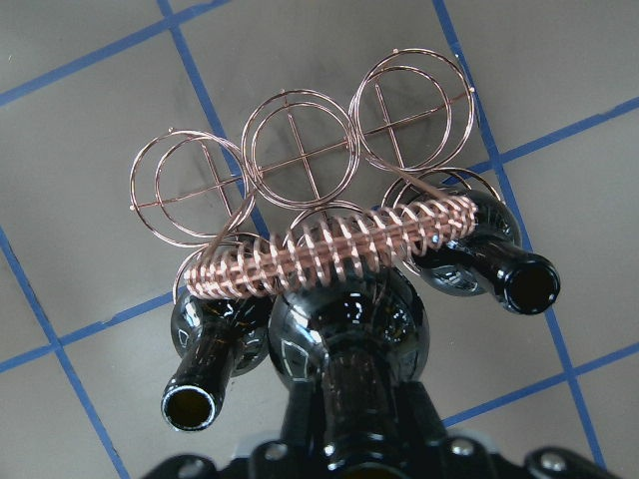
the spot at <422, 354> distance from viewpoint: 20.5 centimeters
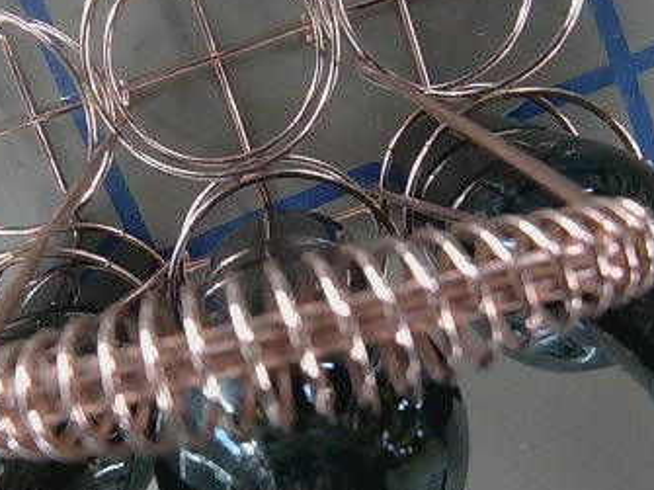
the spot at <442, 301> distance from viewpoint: 10.5 centimeters
